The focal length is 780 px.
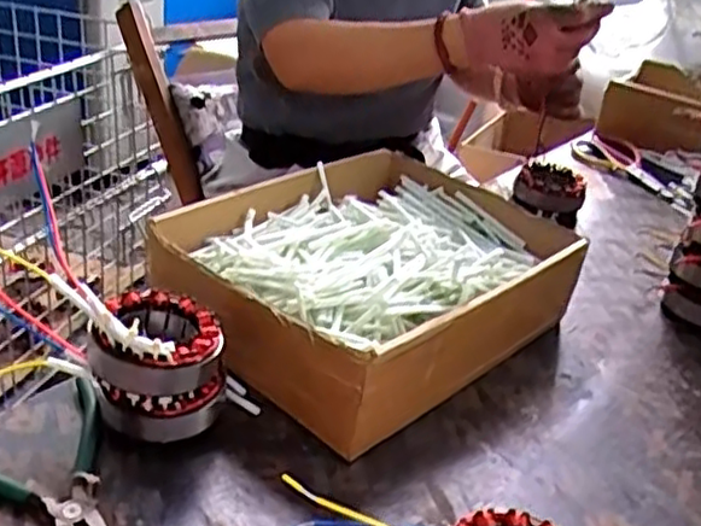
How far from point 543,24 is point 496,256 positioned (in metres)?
0.237

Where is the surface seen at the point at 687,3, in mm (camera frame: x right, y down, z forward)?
(585, -452, 1386)

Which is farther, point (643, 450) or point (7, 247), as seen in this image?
point (7, 247)

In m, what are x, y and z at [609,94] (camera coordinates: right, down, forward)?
(0.389, -0.253, 1.192)

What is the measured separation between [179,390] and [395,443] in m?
0.165

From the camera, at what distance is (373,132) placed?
3.468ft

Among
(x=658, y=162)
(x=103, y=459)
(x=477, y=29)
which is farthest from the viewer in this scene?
(x=658, y=162)

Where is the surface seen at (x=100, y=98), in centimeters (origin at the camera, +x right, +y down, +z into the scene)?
(-42.5, -28.1, 130.8)

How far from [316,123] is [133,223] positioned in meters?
0.574

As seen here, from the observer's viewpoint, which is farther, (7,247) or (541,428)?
(7,247)

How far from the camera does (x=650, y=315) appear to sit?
30.59 inches

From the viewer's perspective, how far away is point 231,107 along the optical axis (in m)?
1.248

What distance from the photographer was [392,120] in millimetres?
1059

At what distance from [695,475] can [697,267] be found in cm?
23.5

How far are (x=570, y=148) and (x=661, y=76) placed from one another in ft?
1.096

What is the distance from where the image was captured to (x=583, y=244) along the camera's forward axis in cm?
68.3

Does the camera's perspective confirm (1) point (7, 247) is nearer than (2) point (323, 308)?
No

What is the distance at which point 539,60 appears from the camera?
767mm

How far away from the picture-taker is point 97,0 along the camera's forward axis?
6.480 ft

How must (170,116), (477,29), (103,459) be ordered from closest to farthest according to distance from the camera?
1. (103,459)
2. (477,29)
3. (170,116)

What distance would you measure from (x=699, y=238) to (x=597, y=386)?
19.0 centimetres

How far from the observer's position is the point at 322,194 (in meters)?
0.733

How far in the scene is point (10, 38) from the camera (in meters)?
1.535
